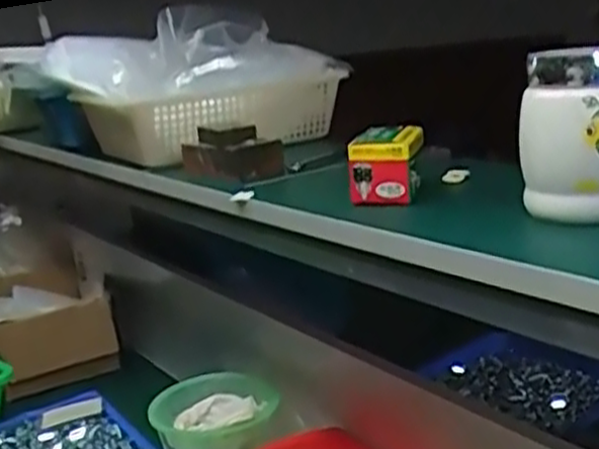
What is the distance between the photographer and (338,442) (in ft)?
2.96

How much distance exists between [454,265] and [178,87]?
0.61 metres

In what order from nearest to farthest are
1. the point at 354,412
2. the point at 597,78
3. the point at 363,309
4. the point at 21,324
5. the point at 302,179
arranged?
the point at 597,78 → the point at 302,179 → the point at 354,412 → the point at 21,324 → the point at 363,309

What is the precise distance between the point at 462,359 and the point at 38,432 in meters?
0.70

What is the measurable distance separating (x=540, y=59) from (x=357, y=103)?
52.5cm

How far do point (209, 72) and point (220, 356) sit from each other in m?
0.54

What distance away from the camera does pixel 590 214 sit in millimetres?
532

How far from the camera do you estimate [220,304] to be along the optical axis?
1267mm

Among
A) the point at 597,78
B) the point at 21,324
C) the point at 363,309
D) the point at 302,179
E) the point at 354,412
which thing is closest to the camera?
the point at 597,78

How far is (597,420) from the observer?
1.08 meters

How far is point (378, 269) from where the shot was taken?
1.894 feet

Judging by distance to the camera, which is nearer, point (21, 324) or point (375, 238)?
point (375, 238)

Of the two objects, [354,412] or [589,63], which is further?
[354,412]

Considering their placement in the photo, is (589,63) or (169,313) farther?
(169,313)

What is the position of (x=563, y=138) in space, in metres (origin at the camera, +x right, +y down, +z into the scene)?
(0.185, -0.061, 0.519)

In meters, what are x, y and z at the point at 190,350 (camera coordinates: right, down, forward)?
(-0.191, 0.222, 1.331)

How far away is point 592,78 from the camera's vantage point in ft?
1.68

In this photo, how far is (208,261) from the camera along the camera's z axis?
4.193 ft

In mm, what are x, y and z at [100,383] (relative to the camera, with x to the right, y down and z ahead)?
(-363, 291, 1387)

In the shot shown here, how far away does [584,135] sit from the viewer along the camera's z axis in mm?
505

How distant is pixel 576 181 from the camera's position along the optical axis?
525 millimetres

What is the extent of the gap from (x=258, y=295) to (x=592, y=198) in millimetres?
939

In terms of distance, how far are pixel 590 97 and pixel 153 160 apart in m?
0.60
